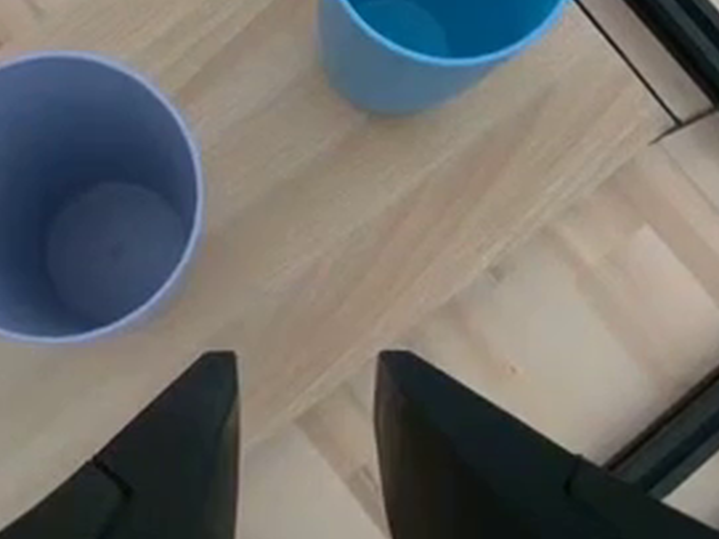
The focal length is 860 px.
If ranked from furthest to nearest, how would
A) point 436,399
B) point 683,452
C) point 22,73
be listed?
point 683,452 → point 22,73 → point 436,399

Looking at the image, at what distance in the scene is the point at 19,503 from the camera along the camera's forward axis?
0.323 metres

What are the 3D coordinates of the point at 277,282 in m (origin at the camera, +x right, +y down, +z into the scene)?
(-0.034, 0.005, 0.347)

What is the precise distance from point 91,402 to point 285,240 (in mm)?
101

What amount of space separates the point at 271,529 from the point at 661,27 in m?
0.293

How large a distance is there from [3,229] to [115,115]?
59 mm

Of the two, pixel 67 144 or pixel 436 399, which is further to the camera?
pixel 67 144

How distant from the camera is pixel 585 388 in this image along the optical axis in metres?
0.407

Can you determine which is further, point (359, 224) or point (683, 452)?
point (683, 452)

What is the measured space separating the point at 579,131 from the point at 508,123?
0.030m

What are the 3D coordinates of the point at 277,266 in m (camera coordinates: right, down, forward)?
(-0.034, -0.001, 0.347)

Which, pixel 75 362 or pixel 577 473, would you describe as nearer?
pixel 577 473

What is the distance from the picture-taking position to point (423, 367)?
10.3 centimetres

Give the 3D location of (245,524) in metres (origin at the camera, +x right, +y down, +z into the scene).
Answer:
(-0.051, 0.111, 0.374)

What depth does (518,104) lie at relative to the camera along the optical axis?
1.212ft

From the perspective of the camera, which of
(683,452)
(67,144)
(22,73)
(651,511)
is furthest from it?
(683,452)

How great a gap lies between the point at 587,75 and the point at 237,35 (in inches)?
5.86

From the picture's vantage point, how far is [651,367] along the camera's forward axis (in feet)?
1.357

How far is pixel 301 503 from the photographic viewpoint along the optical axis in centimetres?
38.0

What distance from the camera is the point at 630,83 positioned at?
0.378 meters

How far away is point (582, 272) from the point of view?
0.413 metres

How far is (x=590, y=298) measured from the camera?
412 millimetres

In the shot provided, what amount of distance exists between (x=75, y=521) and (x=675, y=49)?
41.8 centimetres
